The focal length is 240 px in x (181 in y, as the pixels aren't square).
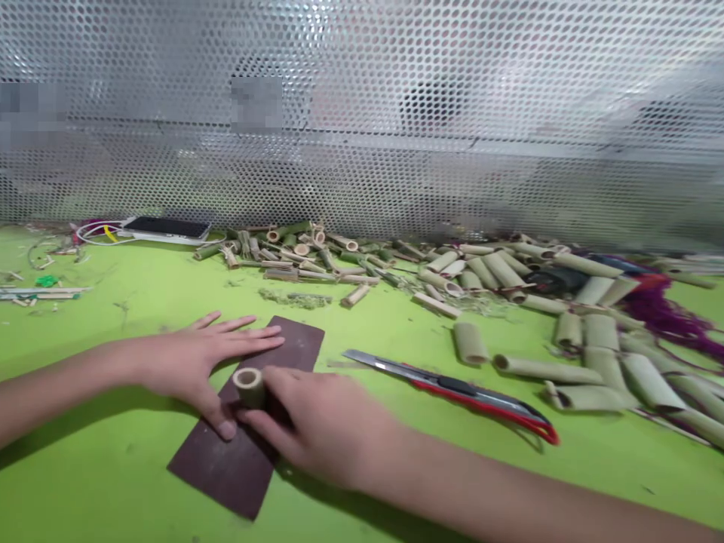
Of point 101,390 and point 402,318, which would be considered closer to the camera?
point 101,390

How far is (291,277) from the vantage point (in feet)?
1.331

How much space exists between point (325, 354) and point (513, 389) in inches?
7.96

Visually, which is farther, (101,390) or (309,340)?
(309,340)

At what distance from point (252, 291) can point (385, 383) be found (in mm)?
227

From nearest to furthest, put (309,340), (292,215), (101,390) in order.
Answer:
(101,390), (309,340), (292,215)

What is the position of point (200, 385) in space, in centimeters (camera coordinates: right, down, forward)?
(-13.7, 13.9, 18.2)

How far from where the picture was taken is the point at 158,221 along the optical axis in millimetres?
517

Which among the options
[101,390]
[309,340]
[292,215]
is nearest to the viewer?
[101,390]

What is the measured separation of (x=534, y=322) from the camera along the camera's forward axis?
0.502m

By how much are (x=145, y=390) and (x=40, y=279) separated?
32.5 centimetres

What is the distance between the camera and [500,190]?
0.728 m

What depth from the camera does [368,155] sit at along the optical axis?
24.21 inches

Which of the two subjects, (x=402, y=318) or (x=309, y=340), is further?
(x=402, y=318)

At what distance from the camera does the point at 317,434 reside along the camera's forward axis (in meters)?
0.175

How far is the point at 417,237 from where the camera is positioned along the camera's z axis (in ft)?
2.459

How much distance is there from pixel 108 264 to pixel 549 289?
73.3 cm

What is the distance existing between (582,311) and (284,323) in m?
0.449

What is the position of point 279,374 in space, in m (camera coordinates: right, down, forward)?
(-0.068, 0.119, 0.202)

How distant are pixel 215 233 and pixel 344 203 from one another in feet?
1.075

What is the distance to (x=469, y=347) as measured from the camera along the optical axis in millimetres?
374

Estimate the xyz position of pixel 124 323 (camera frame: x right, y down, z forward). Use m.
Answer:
(-0.289, 0.092, 0.219)

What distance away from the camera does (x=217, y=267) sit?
383 mm
